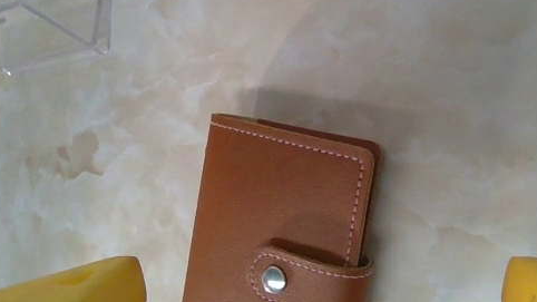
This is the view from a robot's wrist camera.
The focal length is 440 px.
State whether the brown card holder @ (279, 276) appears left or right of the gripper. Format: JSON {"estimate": "left"}
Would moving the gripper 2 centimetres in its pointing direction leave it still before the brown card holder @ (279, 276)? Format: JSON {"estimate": true}
